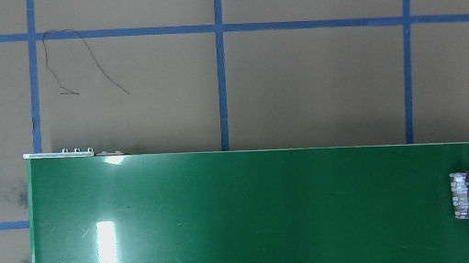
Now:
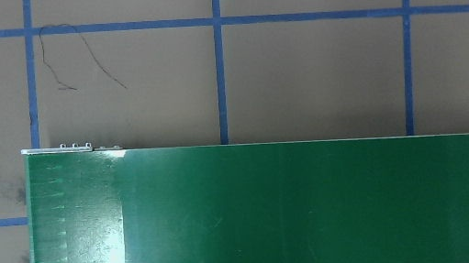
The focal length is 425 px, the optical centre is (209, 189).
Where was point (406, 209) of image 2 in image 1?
[405, 217]
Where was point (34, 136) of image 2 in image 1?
[36, 141]
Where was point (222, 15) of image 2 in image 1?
[224, 22]
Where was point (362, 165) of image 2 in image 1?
[361, 172]
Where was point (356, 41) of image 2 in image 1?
[357, 49]
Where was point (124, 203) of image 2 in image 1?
[125, 209]
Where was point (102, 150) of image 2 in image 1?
[104, 155]
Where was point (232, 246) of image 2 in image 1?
[232, 251]
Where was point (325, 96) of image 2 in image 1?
[325, 103]
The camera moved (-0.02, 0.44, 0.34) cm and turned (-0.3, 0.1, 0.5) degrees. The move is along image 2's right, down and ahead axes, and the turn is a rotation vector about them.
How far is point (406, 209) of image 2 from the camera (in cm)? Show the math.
Match in image 1: (405, 217)
Lens distortion: small
Corrected for the turn = (405, 217) rotated by (0.3, -0.1, -0.5) degrees = (404, 213)
Shift in y = 213 - 209 = 4 px, too small to triangulate
Depth by eye ≈ 48.8 cm
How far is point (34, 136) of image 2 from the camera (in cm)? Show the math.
Match in image 1: (36, 141)
Lens distortion: small
Corrected for the turn = (36, 141) rotated by (0.3, -0.1, -0.5) degrees = (35, 140)
Shift in y = 140 - 136 = 4 px, too small to triangulate
Depth by eye ≈ 54.7 cm
